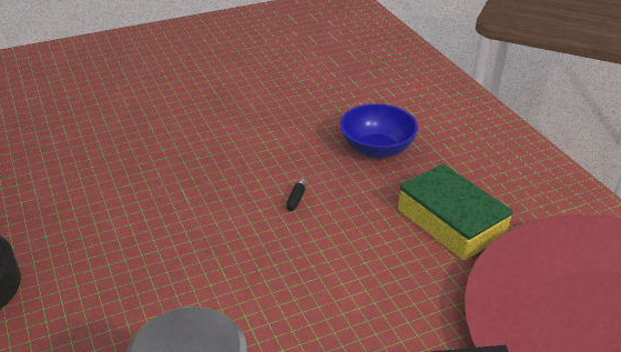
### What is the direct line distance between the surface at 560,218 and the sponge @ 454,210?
10.3 cm

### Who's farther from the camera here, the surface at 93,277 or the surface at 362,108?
the surface at 362,108

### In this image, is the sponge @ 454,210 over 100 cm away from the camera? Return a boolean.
false

